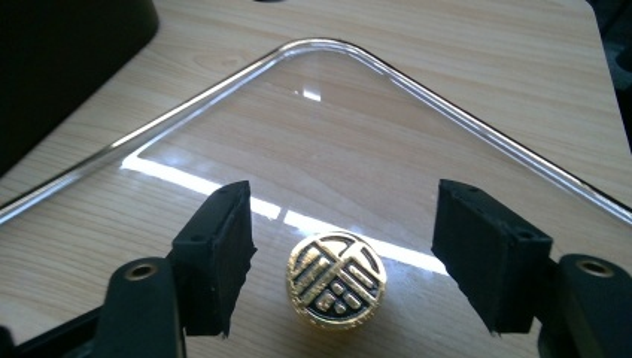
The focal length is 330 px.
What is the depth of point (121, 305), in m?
0.054
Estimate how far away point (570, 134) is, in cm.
18.5
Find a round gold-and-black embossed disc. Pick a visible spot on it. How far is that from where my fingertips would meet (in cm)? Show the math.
Where the fingertips would meet: pixel (341, 197), depth ≈ 11.2 cm
Round gold-and-black embossed disc: pixel (336, 273), depth ≈ 11.3 cm
Ahead = object depth - fingertip depth = 11.3 - 11.2 = 0.1 cm
Right of the fingertips ≈ -0.2 cm
Down from the fingertips ≈ 2.7 cm
Distance = √(ahead² + right² + down²) = √(0.1² + (-0.2)² + 2.7²) = 2.7 cm
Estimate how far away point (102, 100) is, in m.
0.186
